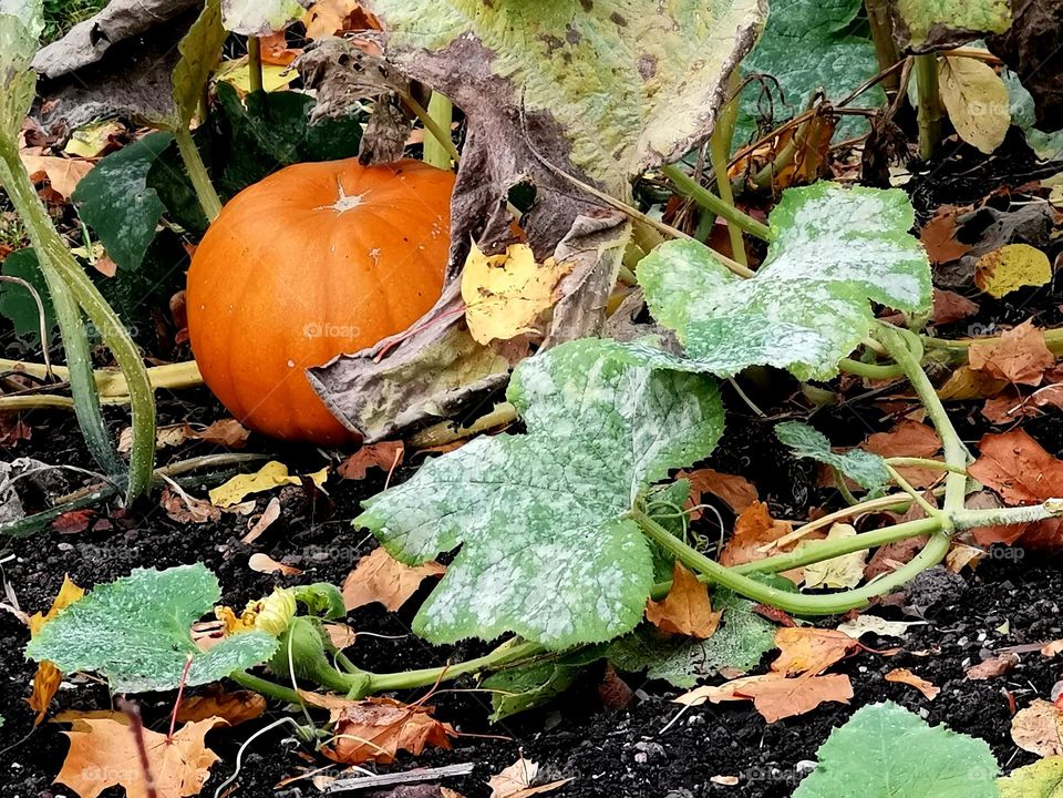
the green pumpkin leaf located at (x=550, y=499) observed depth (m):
1.4
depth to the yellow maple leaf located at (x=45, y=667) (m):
1.4
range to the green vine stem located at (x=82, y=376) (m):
1.8
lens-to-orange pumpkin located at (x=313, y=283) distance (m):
1.9
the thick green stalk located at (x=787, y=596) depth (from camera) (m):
1.4
